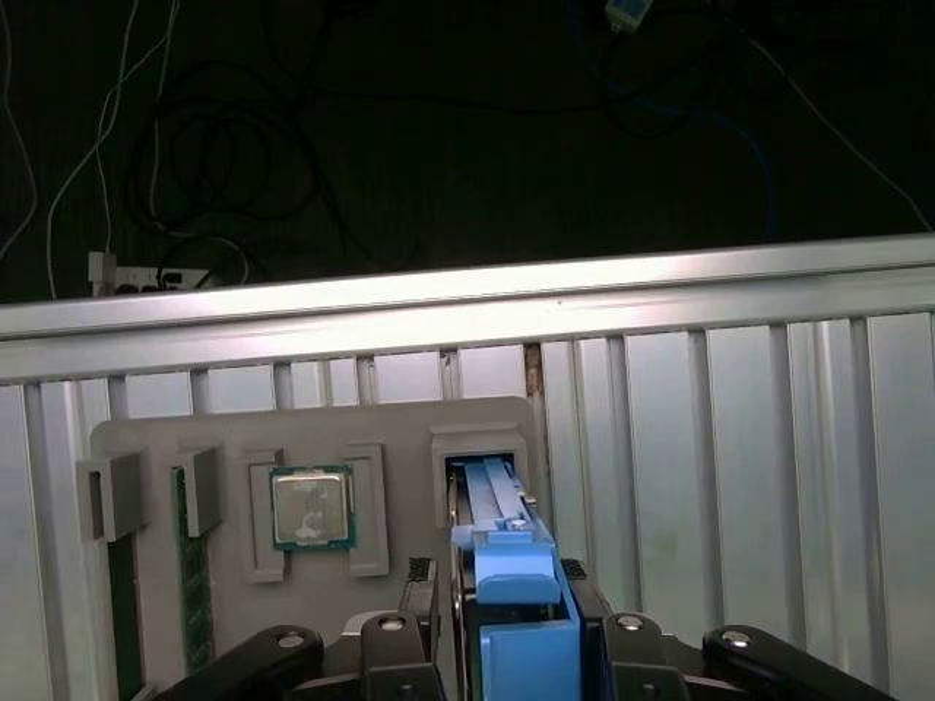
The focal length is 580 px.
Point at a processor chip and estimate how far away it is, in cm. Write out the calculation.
Location: (313, 511)
Edge pixels: (310, 467), (314, 548)
Size in pixels = √((314 − 310)² + (548 − 467)²) = 81 px
Physical size ≈ 3.6 cm
Distance = focal length × physical size ÷ size in pixels = 580 × 3.6 ÷ 81 = 25.8 cm
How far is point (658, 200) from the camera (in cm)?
110.4
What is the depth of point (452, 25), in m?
1.09
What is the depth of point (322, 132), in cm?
109.4
